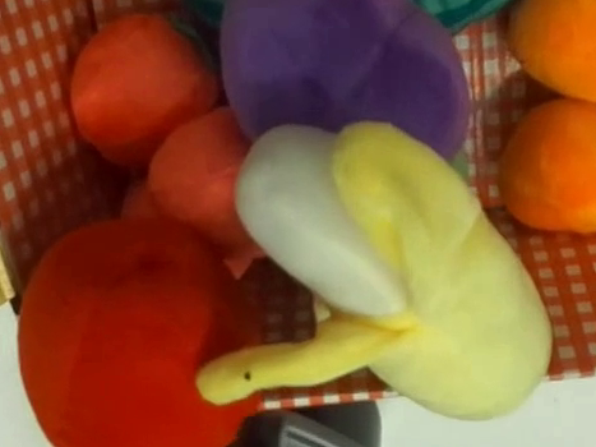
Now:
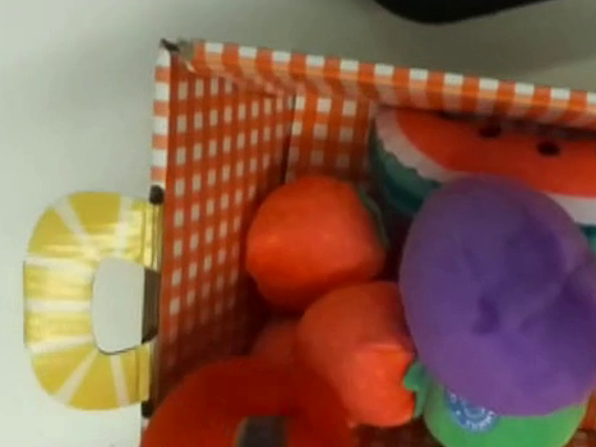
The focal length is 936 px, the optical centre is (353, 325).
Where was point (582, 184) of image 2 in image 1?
out of view
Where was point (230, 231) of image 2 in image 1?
[50, 100]
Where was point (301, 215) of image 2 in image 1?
[117, 61]
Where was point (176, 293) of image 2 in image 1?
[6, 176]
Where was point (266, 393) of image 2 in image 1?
[121, 250]
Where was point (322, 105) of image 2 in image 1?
out of view
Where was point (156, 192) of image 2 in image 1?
out of view
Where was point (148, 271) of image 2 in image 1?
out of view
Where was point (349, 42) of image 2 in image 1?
out of view
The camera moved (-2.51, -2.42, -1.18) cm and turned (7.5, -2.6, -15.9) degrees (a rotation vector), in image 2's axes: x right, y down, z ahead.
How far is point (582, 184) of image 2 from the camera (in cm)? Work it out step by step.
Same point in image 1: out of view, so can't triangulate
Depth by eye ≈ 32.5 cm
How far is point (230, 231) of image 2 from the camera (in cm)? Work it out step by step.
Same point in image 1: (50, 100)
Lens distortion: small
Without the rotation = (50, 100) rotated by (-7.5, 2.6, 15.9) degrees = (157, 162)
Shift in x = 157 - 230 = -73 px
Pixels from centre = 157 - 353 = -196 px
Depth = (focal length · move right - pixels from centre · move ahead) / shift = (936 · (-2.51) - (-196) · (-1.18)) / (-73) = (-2349.36 - 231.28) / (-73) = -2580.64 / (-73) = 35.4 cm
